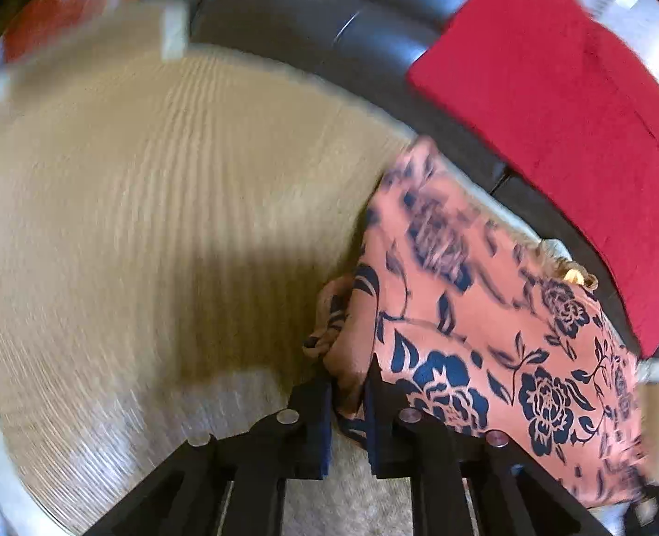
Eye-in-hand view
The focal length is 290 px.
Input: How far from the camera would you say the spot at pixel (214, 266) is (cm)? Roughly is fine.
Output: ~16 centimetres.
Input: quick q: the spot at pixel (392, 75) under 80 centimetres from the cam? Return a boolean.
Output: True
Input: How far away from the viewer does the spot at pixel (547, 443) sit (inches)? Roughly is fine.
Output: ~5 inches.
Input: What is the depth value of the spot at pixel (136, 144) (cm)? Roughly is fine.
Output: ~18 centimetres.
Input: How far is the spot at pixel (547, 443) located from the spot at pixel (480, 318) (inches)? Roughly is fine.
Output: ~4 inches.
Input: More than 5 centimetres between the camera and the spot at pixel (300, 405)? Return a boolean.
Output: True
